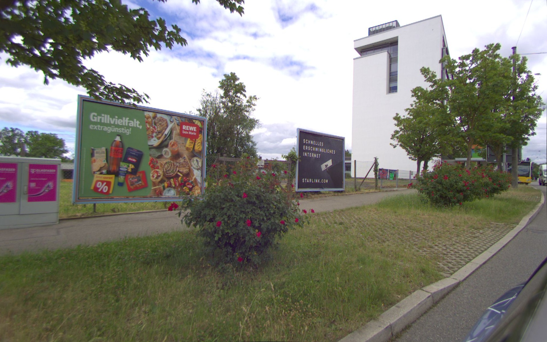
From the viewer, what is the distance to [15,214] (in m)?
6.22

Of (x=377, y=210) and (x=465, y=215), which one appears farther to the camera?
(x=377, y=210)

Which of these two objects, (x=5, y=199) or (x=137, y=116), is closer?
(x=5, y=199)

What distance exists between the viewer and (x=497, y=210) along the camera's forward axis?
29.7ft

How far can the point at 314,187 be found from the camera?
13.7m

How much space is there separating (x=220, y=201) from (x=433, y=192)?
29.6 ft

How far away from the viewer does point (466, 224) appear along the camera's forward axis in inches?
296

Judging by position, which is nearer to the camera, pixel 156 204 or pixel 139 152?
pixel 139 152

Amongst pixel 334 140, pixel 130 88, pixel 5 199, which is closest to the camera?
pixel 130 88

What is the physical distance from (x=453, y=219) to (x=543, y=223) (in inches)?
95.9

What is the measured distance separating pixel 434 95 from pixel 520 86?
12022 millimetres

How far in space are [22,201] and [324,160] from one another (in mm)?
11492

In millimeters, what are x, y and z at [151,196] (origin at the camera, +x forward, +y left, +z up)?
(8747, 3662, -850)

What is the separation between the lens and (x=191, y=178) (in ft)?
31.6

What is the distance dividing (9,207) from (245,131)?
114 ft

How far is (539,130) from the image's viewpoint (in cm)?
2019

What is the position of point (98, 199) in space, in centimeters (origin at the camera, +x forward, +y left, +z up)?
(784, 475, -84)

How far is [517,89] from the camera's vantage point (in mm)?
19995

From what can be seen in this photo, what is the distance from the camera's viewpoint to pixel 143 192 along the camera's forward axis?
8620mm

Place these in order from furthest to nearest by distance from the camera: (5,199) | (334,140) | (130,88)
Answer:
(334,140) > (5,199) > (130,88)

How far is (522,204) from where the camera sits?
10737 mm

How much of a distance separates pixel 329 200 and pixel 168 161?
6.82 metres

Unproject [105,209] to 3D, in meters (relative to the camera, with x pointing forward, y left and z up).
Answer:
(8.79, 5.10, -1.25)
